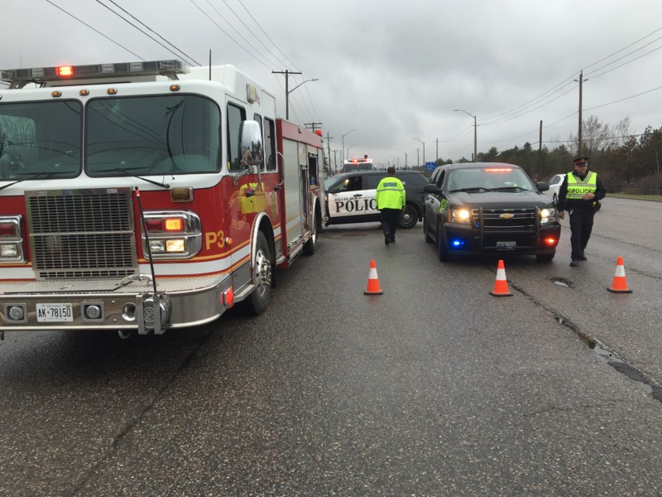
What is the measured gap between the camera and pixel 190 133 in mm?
4840

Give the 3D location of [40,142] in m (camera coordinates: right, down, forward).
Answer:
(-2.68, -0.98, 4.86)

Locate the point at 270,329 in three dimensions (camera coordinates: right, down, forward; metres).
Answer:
(-0.68, 0.90, 5.94)

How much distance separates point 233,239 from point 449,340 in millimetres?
2383

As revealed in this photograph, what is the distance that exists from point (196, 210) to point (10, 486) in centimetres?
244

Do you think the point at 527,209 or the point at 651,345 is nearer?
the point at 651,345

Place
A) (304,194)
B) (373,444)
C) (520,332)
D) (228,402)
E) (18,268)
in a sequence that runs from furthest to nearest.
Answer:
(304,194), (520,332), (18,268), (228,402), (373,444)

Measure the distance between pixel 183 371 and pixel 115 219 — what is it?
1456mm

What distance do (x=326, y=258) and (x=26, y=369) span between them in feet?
22.8

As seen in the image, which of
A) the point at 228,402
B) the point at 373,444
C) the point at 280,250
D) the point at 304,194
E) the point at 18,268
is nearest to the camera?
the point at 373,444

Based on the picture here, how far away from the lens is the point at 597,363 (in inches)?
184

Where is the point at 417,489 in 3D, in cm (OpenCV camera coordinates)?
(46, 129, 286)

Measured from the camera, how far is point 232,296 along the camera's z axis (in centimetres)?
501

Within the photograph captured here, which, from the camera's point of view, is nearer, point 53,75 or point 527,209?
point 53,75

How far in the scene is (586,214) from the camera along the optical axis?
927cm

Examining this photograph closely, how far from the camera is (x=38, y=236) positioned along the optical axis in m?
4.64

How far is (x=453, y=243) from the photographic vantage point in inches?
374

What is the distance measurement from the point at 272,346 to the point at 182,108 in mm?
2449

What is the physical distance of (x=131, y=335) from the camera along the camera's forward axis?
5.79m

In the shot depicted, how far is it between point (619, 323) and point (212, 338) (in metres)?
4.42

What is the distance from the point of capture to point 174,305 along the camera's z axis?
427cm

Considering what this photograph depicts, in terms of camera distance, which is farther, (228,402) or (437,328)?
(437,328)

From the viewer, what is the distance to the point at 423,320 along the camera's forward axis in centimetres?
612
